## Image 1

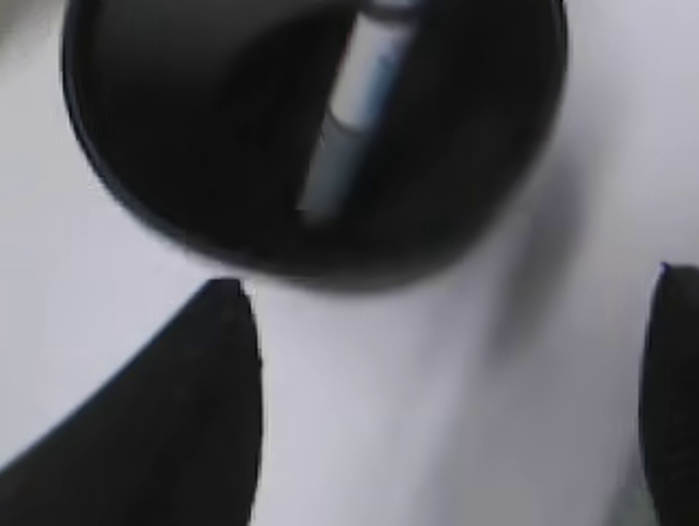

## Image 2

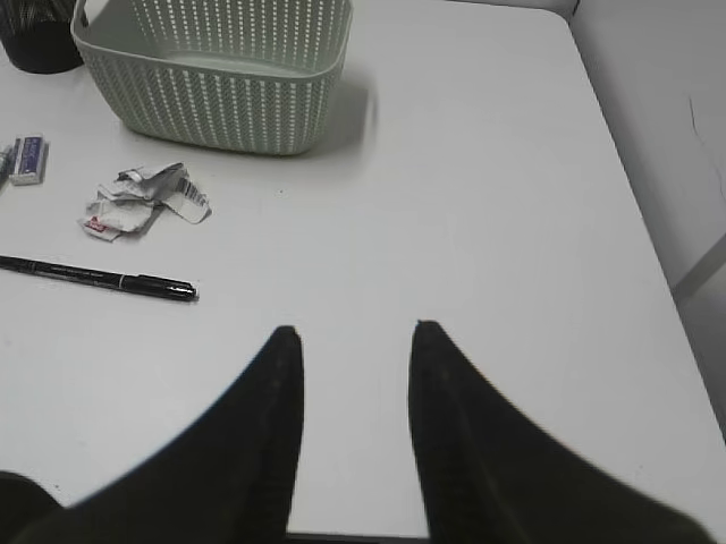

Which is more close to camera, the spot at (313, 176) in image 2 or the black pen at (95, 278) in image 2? Out of the spot at (313, 176) in image 2 and the black pen at (95, 278) in image 2, closest to the camera is the black pen at (95, 278) in image 2.
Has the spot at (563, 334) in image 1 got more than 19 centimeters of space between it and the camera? yep
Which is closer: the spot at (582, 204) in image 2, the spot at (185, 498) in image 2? Between the spot at (582, 204) in image 2 and the spot at (185, 498) in image 2, the lens is nearest to the spot at (185, 498) in image 2.
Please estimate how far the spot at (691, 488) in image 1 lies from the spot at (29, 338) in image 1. In the real scene, the spot at (691, 488) in image 1 and the spot at (29, 338) in image 1 are separated by 18.6 centimeters, point to point.
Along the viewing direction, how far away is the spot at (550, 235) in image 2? Relative to the camera, the spot at (550, 235) in image 2 sits at a depth of 44.0 centimeters.
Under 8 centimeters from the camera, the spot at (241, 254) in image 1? nope
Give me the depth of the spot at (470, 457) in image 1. Relative to the camera, the spot at (470, 457) in image 1 sits at a depth of 24.9 centimeters.
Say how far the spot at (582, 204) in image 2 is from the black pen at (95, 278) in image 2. The vector from the spot at (582, 204) in image 2 to the black pen at (95, 278) in image 2 has a length of 37.5 centimeters.
